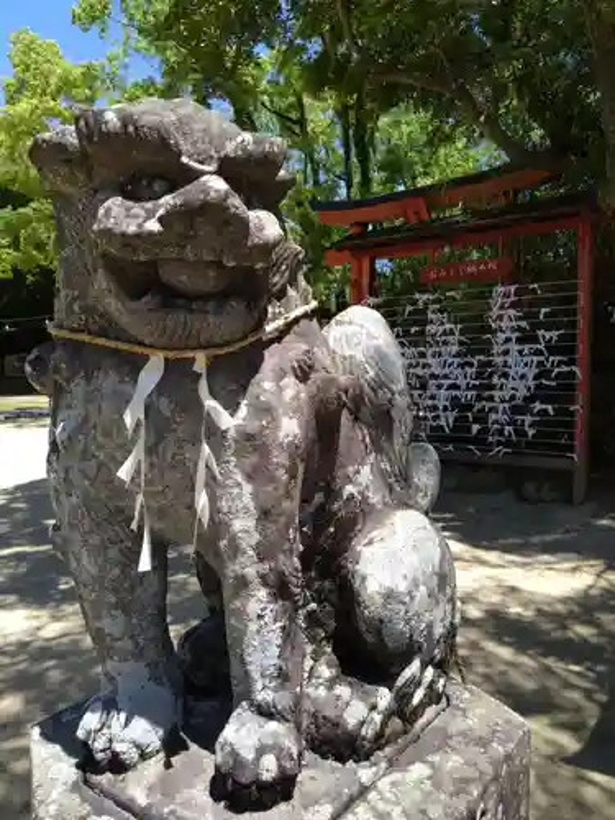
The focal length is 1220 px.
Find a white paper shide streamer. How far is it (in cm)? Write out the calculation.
Location: (140, 450)
Edges: (140, 571), (150, 356)
Span in pixels = sqrt((150 - 140)**2 + (571 - 356)**2) = 215 px
Physical span ~ 26.4 cm
Distance = focal length * physical span / span in pixels = 1220 * 26.4 / 215 = 149.8 cm
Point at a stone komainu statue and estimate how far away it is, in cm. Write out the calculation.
Location: (230, 455)
Edges: (127, 105), (314, 745)
Span in pixels = sqrt((314 - 127)**2 + (745 - 105)**2) = 667 px
Physical span ~ 84.0 cm
Distance = focal length * physical span / span in pixels = 1220 * 84.0 / 667 = 153.6 cm
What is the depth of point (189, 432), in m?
1.507
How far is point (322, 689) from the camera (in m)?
1.604
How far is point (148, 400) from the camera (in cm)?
150.6
